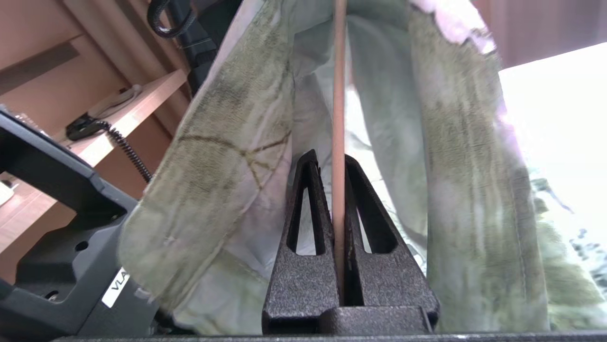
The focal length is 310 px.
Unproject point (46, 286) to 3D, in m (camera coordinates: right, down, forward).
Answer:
(-0.146, 0.064, 0.170)

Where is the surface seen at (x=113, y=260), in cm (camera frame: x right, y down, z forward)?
(-12.4, 5.7, 19.6)

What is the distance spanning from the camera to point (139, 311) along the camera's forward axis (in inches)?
8.02

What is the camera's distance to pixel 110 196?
0.215 metres

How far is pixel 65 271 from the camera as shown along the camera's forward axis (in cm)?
17.3

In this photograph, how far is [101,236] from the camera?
195 millimetres

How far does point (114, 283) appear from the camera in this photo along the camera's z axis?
0.627 feet

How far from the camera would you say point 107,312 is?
0.596ft

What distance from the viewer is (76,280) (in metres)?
0.170

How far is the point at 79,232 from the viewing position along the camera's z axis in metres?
0.200

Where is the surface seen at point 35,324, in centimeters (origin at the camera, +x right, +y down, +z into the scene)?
(-13.6, 7.6, 15.2)

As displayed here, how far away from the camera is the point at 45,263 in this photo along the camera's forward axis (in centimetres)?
17.9
